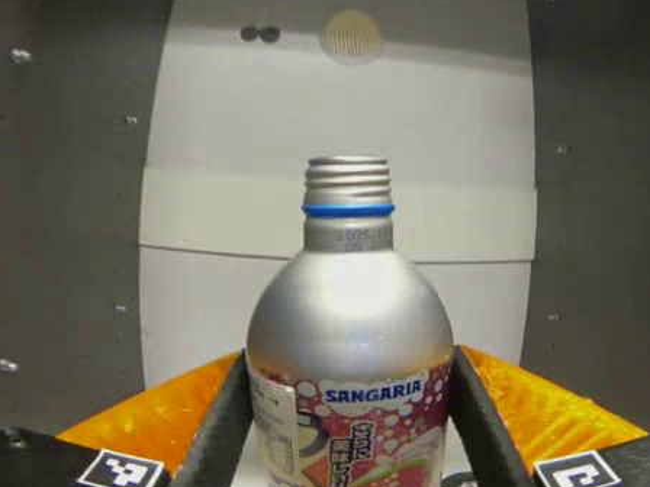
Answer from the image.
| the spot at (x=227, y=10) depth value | 13.1 inches |
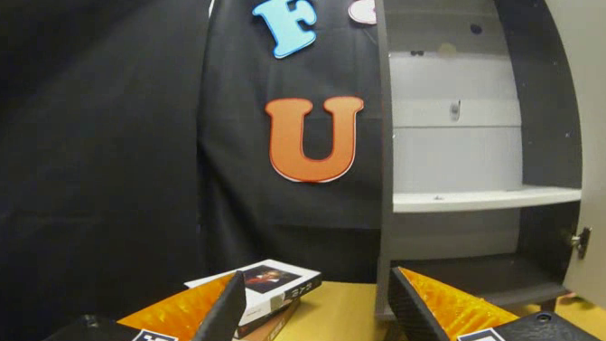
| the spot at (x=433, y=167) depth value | 24.0 inches |
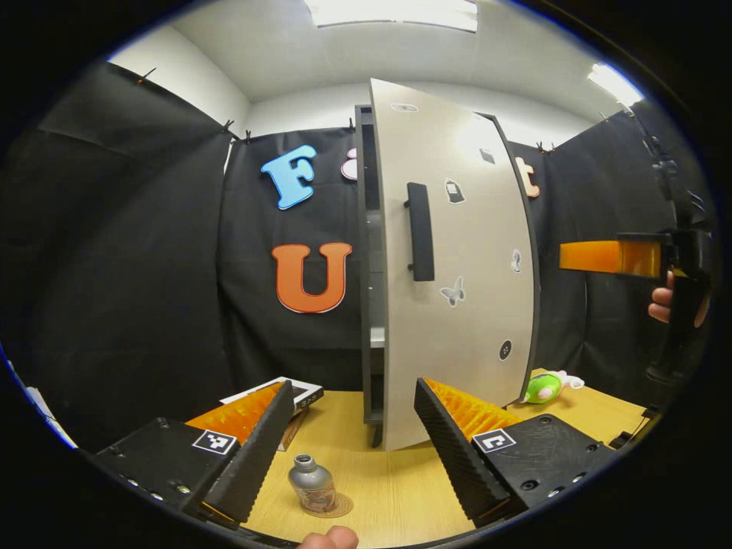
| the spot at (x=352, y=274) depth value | 34.3 inches |
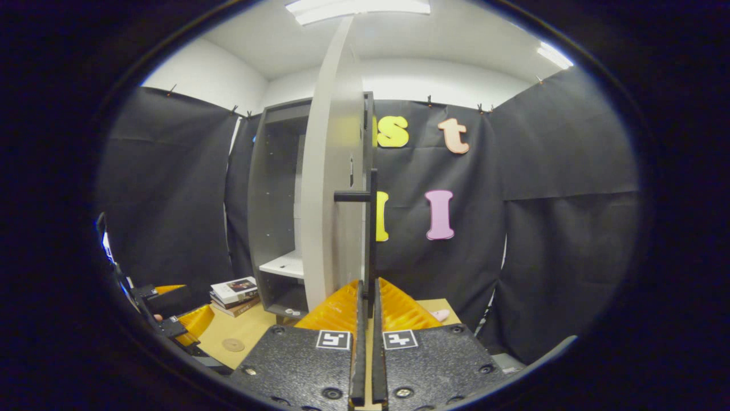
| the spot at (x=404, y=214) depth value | 38.7 inches |
